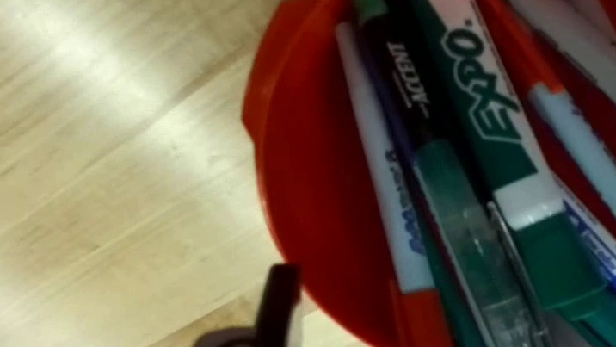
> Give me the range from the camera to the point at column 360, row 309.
18.0 centimeters
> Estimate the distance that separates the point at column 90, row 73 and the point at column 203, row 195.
5.9 centimeters
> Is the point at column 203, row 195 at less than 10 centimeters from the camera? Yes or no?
no
